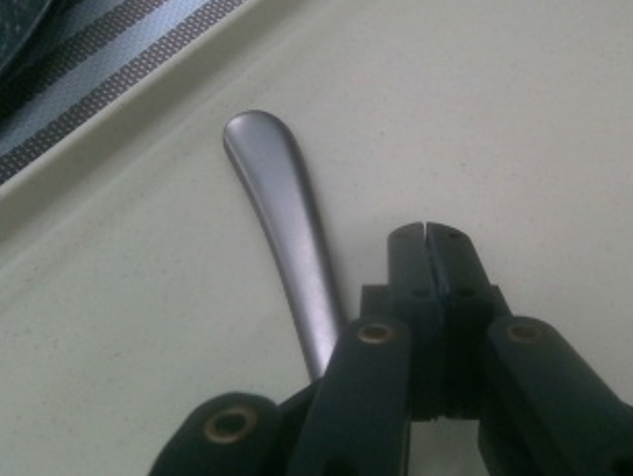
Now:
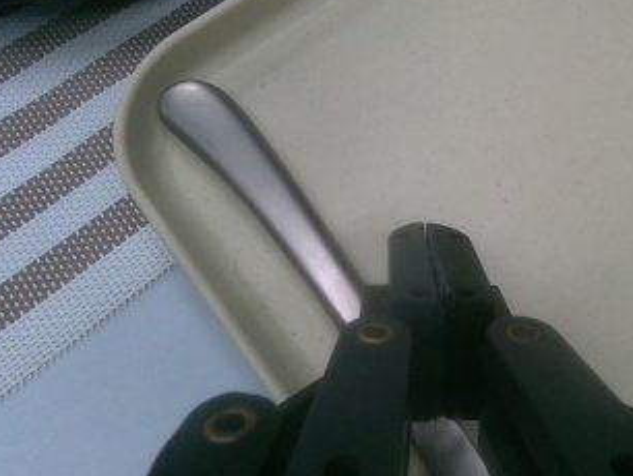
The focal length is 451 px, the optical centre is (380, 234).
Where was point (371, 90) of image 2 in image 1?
[113, 329]
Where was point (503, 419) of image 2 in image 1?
on the gripper
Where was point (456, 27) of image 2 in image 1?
[215, 231]
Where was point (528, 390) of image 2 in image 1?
on the gripper
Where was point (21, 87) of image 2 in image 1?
out of view
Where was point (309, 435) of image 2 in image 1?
on the gripper
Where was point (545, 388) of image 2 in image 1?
on the gripper
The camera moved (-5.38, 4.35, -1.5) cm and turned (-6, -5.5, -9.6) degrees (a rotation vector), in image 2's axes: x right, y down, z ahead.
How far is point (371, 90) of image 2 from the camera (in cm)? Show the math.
In image 1: (113, 329)
Lens distortion: small
With the camera's turn undone = (113, 329) rotated by (6, 5.5, 9.6) degrees = (164, 238)
Parallax in x = 164 − 371 = -207 px
Pixels from centre = 164 − 380 = -216 px
Depth = (focal length × move right − pixels from centre × move ahead) / parallax = (451 × (-5.38) − (-216) × (-1.5)) / (-207) = (-2426.38 − 324) / (-207) = -2750.38 / (-207) = 13.3 cm
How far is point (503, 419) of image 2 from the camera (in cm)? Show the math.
In image 1: it moves with the camera, so can't triangulate
Depth by eye ≈ 6.5 cm
